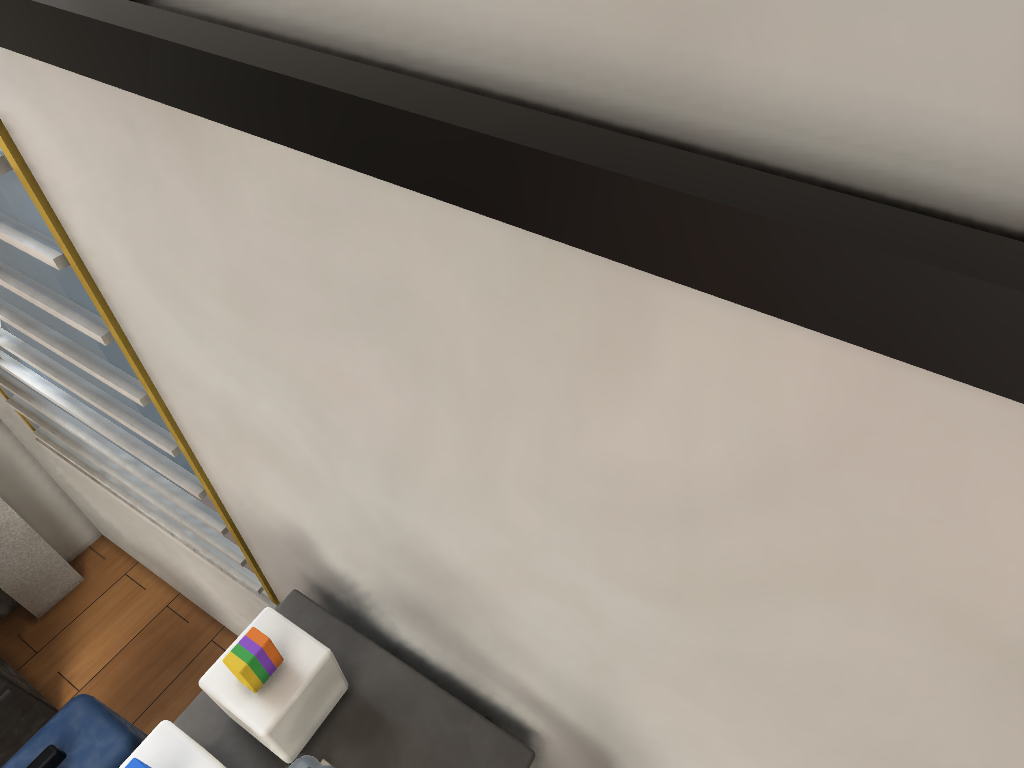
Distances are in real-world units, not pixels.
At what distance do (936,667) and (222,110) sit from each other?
0.67m

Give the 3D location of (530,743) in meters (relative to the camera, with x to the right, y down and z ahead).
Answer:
(0.036, 0.708, 1.251)

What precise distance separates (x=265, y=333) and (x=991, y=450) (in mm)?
682

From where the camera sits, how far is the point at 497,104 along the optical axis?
363mm

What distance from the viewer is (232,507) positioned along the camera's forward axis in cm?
133.7

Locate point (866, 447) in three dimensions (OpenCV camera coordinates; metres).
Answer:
(0.220, 0.039, 0.395)

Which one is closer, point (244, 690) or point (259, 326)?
point (259, 326)

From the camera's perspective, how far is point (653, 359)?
44.3cm

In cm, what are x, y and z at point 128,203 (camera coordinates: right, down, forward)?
(-43.4, -20.4, 71.9)

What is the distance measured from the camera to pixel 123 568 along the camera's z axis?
2.85 metres

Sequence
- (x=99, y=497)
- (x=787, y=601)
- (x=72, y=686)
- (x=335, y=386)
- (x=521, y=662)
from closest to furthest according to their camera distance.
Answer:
1. (x=787, y=601)
2. (x=335, y=386)
3. (x=521, y=662)
4. (x=99, y=497)
5. (x=72, y=686)

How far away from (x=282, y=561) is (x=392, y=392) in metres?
0.91

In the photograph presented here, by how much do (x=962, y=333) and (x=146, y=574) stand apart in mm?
3256

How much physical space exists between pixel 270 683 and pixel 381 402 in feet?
2.12

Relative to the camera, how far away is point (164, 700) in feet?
8.10

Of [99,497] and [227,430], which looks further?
[99,497]

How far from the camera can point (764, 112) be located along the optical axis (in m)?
0.30

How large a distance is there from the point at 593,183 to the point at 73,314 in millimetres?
1062

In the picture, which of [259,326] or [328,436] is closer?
[259,326]

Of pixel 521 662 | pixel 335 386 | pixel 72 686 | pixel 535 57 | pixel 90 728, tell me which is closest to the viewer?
pixel 535 57

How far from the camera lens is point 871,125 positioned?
285 mm

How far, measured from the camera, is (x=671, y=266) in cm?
32.8

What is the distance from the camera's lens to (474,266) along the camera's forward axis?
48.1cm
